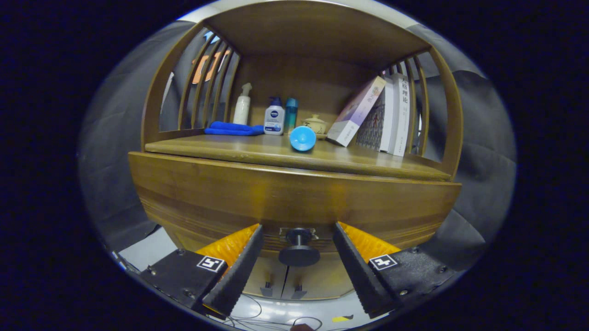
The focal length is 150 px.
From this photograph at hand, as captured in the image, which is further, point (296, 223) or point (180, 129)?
point (180, 129)

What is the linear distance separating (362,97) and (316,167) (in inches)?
11.09

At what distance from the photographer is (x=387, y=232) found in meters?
0.157

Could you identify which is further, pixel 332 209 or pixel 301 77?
pixel 301 77

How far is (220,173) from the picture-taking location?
124 millimetres

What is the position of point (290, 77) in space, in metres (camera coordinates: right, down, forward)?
(-0.027, -0.351, 0.411)

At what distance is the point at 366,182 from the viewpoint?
0.428 feet

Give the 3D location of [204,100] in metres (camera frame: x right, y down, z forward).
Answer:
(-0.253, -0.209, 0.296)

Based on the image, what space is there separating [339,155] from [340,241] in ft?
0.386

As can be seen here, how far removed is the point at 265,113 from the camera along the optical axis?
41.8 centimetres

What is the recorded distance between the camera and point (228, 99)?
40.9cm

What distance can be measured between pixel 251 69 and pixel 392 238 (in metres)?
0.655

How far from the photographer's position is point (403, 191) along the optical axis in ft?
0.446

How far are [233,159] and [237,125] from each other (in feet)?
0.813

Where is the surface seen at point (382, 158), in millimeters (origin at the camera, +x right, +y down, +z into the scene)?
(133, -17, 207)

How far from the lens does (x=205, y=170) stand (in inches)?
4.81

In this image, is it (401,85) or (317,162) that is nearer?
(317,162)

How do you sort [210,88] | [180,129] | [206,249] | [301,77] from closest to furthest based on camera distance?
1. [206,249]
2. [180,129]
3. [210,88]
4. [301,77]

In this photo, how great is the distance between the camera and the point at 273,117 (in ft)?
1.371

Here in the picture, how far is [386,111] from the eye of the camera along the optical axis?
0.297 m

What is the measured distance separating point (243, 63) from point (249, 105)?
0.224 m

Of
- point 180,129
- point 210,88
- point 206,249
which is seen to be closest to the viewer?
point 206,249
